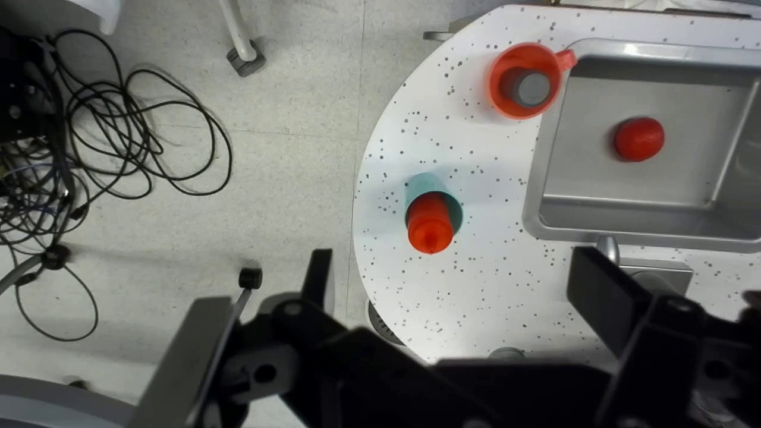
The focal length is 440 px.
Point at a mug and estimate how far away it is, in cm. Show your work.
Pixel: (535, 54)
Opposite edges: (494, 59), (558, 94)
Apparent size = √((558 − 494)² + (94 − 59)²) = 73 px
Actual size ≈ 5.7 cm
Depth = focal length × actual size / apparent size = 440 × 5.7 / 73 = 34.4 cm
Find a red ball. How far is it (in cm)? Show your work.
Pixel: (640, 138)
Opposite edges: (638, 117), (638, 161)
Apparent size = 161 − 117 = 44 px
Actual size ≈ 4.4 cm
Depth = focal length × actual size / apparent size = 440 × 4.4 / 44 = 44.0 cm
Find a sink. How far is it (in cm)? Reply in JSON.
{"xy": [701, 179], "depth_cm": 47.4}
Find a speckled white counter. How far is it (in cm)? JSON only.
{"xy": [482, 285], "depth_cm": 45.6}
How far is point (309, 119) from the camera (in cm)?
95.9
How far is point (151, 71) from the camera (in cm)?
92.1
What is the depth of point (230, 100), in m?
0.945
